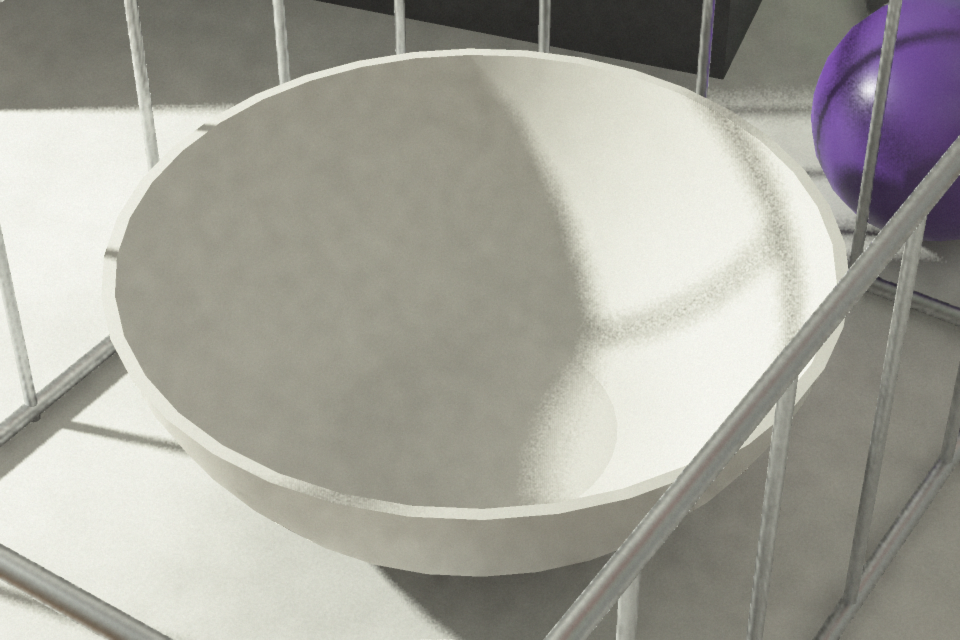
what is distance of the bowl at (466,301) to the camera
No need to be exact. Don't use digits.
fifty-one centimetres
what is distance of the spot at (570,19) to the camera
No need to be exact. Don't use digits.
sixty-one centimetres
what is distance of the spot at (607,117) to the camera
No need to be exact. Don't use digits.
fifty-one centimetres
